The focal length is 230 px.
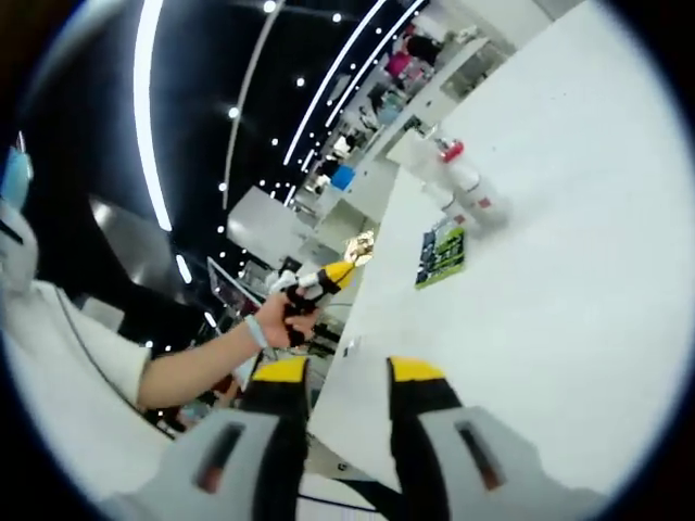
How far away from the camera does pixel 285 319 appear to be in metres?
0.380

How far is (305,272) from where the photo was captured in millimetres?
2059

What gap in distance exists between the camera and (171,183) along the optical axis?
224.5 cm

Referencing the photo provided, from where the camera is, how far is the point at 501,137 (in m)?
0.366

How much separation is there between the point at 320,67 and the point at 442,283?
5002mm

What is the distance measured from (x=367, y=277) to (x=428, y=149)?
0.423m

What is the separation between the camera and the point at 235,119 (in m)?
2.427

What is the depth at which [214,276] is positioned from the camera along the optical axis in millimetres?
648

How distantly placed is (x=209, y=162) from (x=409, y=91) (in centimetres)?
356.7

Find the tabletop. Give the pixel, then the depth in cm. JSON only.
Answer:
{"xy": [542, 270], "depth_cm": 18.4}

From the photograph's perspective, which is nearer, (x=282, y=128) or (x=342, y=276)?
(x=342, y=276)

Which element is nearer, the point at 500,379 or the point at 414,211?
the point at 500,379

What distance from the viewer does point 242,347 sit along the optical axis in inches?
12.91

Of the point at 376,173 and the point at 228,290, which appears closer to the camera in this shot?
the point at 228,290

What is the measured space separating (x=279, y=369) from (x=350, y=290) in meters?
2.167

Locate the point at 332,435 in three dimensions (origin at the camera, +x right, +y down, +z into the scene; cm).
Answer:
(-3.0, 33.6, 33.1)

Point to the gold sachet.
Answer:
[361,248]

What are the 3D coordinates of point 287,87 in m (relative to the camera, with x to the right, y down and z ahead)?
(-1.109, -3.069, 3.147)

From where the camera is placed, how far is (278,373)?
0.088 meters
